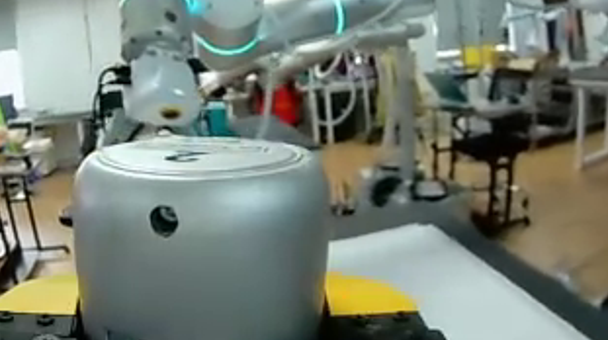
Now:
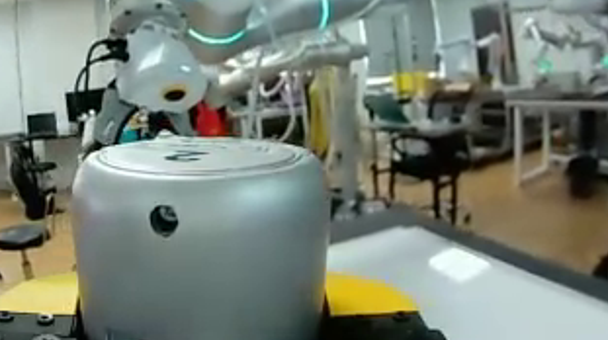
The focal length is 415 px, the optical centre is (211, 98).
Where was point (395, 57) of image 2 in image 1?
[462, 31]
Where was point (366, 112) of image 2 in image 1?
[430, 89]
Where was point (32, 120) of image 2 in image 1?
[103, 98]
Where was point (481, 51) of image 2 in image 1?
[550, 24]
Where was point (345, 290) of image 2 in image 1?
on the gripper
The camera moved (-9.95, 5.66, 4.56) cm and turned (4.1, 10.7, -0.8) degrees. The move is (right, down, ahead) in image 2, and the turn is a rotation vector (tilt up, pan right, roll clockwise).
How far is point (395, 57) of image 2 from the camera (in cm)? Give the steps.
Match in image 1: (462, 31)
Lens distortion: too large to triangulate
Depth ≈ 461.4 cm
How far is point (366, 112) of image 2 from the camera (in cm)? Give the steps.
Match in image 1: (430, 89)
Lens distortion: too large to triangulate
Depth ≈ 264.6 cm
